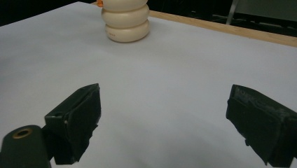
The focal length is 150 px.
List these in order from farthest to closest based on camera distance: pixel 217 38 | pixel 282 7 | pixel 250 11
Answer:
pixel 250 11 → pixel 282 7 → pixel 217 38

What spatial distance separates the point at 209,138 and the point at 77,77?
0.220m

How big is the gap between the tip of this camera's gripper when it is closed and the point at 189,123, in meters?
0.092

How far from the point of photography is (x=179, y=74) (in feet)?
0.818

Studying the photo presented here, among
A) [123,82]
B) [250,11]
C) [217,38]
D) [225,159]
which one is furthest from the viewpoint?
[250,11]

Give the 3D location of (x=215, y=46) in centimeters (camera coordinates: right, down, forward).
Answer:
(13.6, -7.5, 30.6)

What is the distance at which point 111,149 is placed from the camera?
165mm

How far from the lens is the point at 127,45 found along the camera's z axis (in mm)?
325

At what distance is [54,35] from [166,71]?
308 mm

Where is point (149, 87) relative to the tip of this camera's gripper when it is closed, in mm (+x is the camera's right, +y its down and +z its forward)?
(-8, -2, 119)

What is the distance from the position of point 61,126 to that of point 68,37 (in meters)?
0.368

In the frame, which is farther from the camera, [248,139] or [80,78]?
[80,78]

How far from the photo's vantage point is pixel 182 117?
0.625 feet

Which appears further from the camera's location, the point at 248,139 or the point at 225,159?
the point at 225,159

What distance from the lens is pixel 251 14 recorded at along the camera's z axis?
4.537ft

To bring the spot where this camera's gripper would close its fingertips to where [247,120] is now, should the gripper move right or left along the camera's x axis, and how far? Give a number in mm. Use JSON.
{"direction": "right", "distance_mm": 40}

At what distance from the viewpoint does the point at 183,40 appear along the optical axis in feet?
1.076

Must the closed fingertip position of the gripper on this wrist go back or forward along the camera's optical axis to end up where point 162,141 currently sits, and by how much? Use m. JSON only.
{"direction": "forward", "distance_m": 0.057}

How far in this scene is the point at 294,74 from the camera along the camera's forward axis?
235mm

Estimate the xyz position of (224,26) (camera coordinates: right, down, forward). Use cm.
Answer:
(21.0, -15.9, 41.6)

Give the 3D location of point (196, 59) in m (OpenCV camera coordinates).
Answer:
(0.088, -0.044, 0.277)

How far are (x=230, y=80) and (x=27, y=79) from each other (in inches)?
13.12

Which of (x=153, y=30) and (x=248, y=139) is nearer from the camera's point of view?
(x=248, y=139)

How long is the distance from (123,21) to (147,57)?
8.6 centimetres

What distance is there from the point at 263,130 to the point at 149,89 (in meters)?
0.170

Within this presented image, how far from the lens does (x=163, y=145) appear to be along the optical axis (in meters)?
0.166

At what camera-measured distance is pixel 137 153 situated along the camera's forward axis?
161 mm
